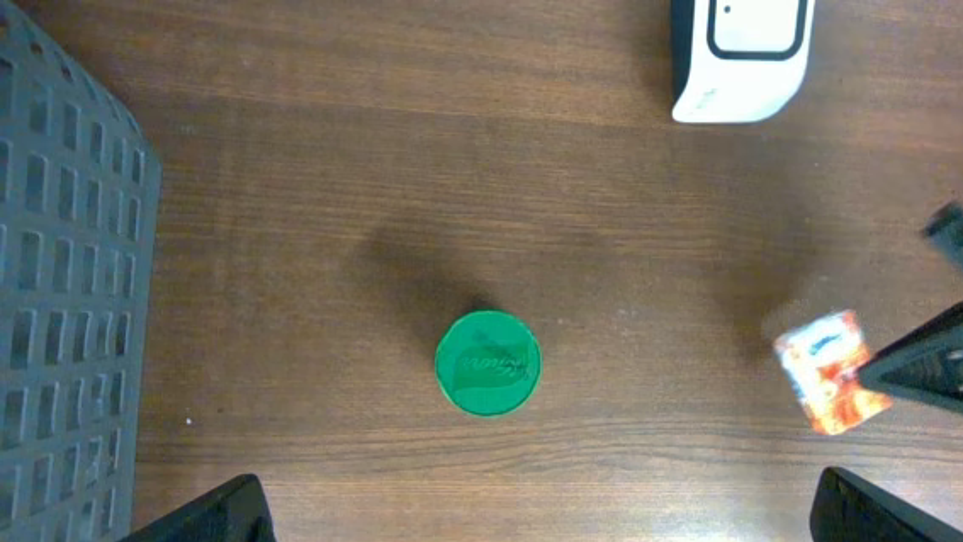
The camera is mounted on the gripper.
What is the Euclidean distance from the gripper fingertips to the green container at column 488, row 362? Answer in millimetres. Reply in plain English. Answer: Straight-line range from the fingertips to the green container at column 488, row 362: 247 mm.
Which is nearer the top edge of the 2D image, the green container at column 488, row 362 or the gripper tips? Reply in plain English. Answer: The green container at column 488, row 362 is nearer the top of the 2D image than the gripper tips.
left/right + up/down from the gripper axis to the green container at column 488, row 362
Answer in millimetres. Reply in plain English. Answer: The alignment correction needed for the green container at column 488, row 362 in the end effector's frame is 35 mm to the left and 108 mm down.
